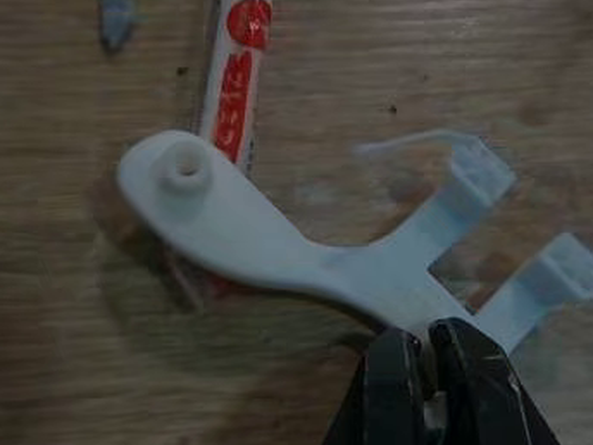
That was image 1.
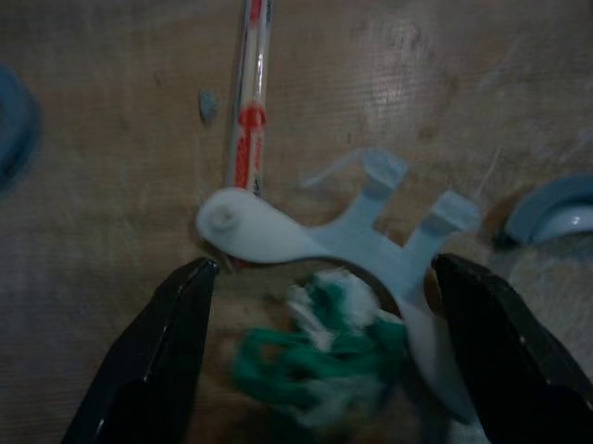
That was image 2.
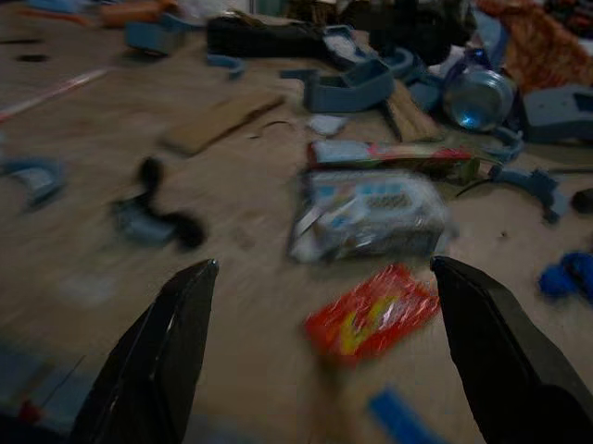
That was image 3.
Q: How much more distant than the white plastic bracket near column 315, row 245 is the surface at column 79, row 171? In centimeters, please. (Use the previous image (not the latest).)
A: Approximately 2.3cm
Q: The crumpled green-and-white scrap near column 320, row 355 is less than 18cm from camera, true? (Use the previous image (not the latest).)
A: Yes
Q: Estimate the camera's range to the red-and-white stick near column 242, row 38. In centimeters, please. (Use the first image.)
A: Approximately 12.4cm
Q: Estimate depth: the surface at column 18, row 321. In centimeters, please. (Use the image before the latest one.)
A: Approximately 11.5cm
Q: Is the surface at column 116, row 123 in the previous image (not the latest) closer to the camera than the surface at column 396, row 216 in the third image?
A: Yes
